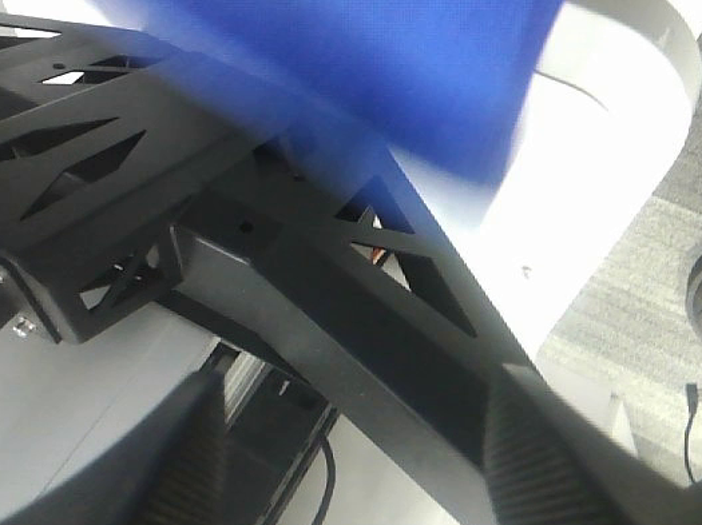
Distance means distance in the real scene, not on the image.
### How far is it from the spot at pixel <682, 16> over to the spot at pixel <74, 409>? Tell me briefly.
Just about 36.4 cm.

### I'd like to know which is nearer the camera: the spot at pixel <445, 484> or the spot at pixel <682, 16>. Answer in a sentence.
It looks like the spot at pixel <445, 484> is nearer.

### Is it the spot at pixel <376, 520> or the spot at pixel <633, 34> that's closer to the camera? Tell me briefly.
Closer: the spot at pixel <633, 34>

